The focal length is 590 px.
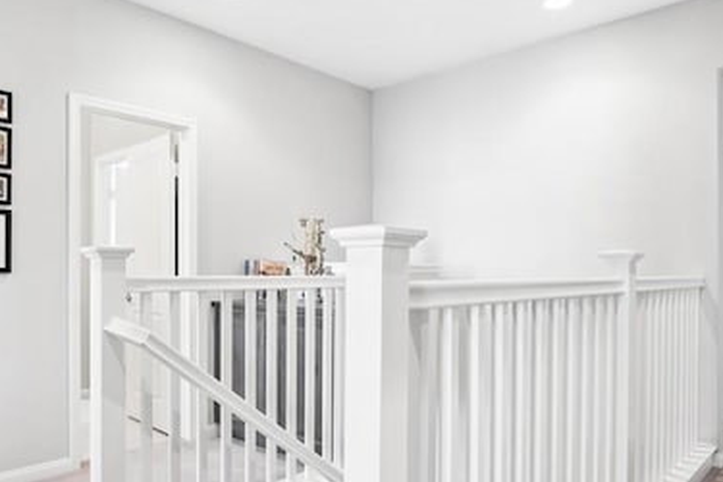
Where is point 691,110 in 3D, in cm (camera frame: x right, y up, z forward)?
(185, 72, 360)

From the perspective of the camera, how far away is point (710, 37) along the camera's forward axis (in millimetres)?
3565

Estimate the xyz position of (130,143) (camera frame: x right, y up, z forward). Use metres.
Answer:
(-1.80, 0.75, 4.44)

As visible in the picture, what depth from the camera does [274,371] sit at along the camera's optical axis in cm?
260

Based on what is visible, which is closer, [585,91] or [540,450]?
[540,450]

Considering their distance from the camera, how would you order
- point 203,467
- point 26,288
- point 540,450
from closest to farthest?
point 540,450 → point 203,467 → point 26,288

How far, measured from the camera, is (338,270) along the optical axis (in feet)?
8.64

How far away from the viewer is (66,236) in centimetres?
297

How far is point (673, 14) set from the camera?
3.69m

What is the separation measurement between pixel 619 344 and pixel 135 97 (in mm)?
2764

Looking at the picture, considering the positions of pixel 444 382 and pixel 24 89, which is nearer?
pixel 444 382

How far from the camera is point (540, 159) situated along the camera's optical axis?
4166 millimetres

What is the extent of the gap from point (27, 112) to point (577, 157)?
3.27 meters

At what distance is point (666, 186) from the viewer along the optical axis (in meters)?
3.66

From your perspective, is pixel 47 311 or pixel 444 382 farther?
pixel 47 311

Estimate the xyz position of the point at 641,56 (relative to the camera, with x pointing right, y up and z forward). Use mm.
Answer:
(1650, 1088, 3788)

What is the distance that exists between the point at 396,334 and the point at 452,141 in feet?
12.0

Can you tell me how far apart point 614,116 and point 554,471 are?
275 cm

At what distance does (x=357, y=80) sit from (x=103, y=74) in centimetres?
216

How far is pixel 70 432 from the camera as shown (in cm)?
291

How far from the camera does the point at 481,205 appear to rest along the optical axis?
4430 millimetres

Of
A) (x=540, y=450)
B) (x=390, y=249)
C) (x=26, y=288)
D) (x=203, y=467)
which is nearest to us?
(x=390, y=249)

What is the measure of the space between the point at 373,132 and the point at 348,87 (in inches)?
17.2
